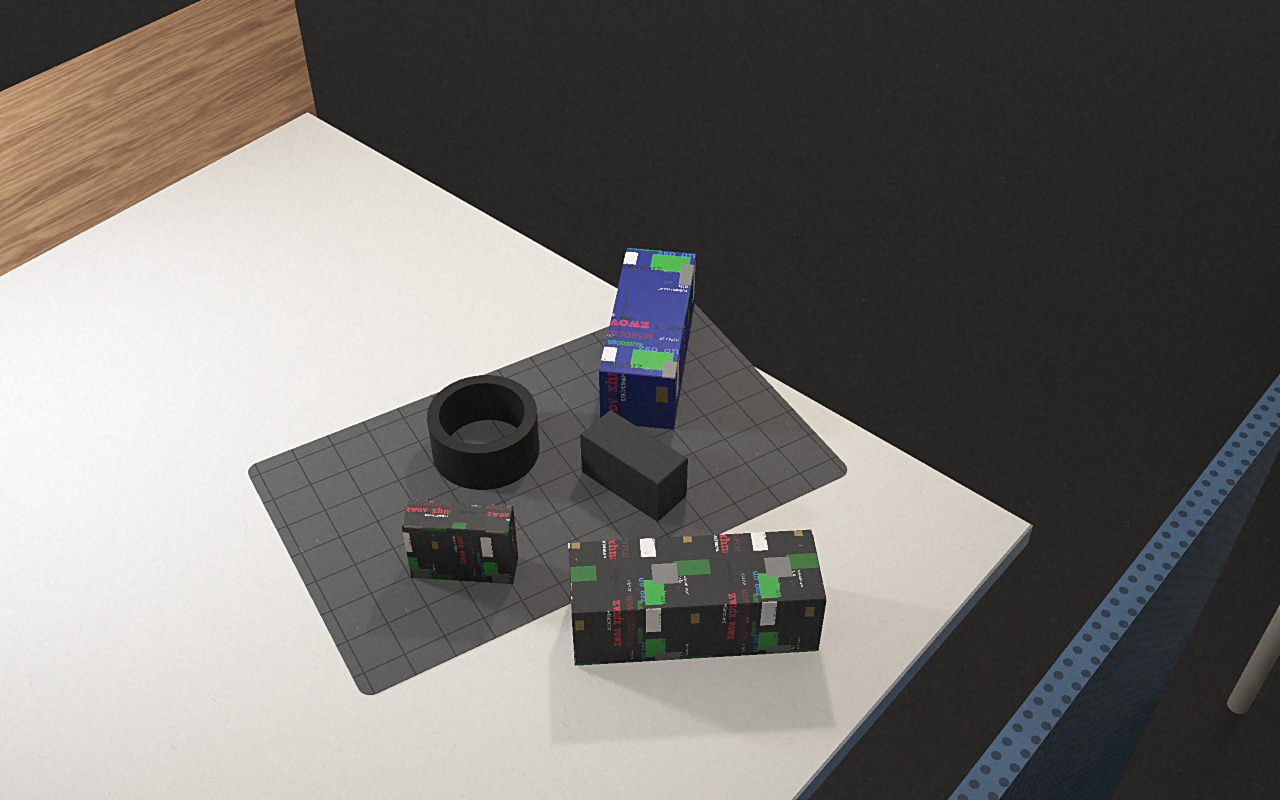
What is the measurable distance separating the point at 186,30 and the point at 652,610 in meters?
0.850

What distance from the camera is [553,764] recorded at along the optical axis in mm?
1024

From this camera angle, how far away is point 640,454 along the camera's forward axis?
1.177m

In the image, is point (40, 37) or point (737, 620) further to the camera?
point (40, 37)

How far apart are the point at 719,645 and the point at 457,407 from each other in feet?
1.120

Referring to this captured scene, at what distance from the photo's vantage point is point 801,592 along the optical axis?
1.049 m

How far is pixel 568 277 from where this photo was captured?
1425 millimetres

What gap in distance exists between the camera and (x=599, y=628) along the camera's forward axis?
41.37 inches

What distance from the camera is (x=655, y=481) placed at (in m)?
1.155

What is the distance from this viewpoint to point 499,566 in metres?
1.125

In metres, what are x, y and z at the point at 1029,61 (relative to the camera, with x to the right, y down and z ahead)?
(0.879, -0.764, 3.096)

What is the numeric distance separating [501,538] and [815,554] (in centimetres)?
25.0

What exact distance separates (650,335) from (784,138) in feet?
5.639

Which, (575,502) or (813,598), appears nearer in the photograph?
(813,598)

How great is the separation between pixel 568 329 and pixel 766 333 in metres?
1.122

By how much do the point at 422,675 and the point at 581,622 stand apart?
14.0 centimetres

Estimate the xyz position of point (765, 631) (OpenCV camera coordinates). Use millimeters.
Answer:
(98, 181, 1069)

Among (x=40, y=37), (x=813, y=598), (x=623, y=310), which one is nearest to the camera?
(x=813, y=598)

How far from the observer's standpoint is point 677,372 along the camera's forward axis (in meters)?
1.241

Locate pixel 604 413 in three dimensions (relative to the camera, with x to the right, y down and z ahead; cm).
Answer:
(-3.3, 1.2, 126.4)

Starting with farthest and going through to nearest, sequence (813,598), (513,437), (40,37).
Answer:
(40,37) → (513,437) → (813,598)

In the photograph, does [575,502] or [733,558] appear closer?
[733,558]

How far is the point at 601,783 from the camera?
1.013 m
